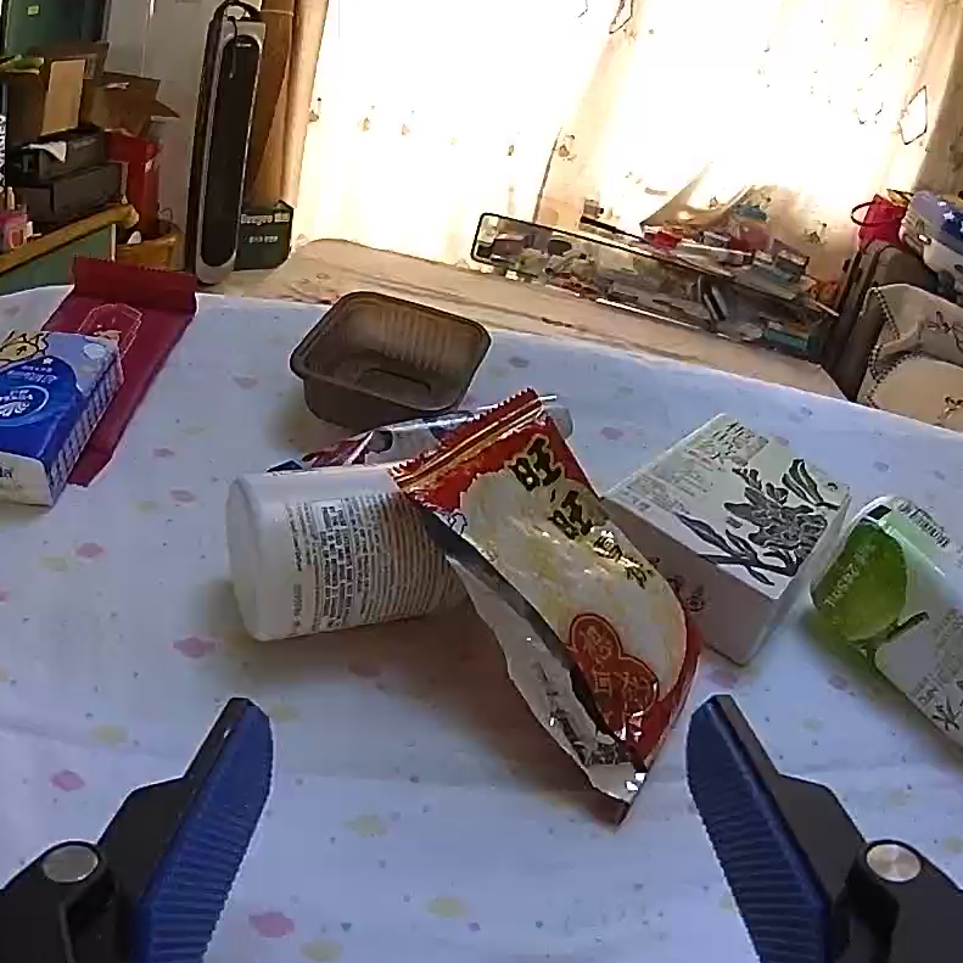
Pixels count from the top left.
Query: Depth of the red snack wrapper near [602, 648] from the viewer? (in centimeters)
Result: ~20.0 cm
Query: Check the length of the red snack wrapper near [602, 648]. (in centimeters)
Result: ~10.7 cm
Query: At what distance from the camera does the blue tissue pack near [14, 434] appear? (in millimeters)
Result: ~227 mm
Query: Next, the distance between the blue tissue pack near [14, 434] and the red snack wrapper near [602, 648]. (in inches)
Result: ~8.2 in
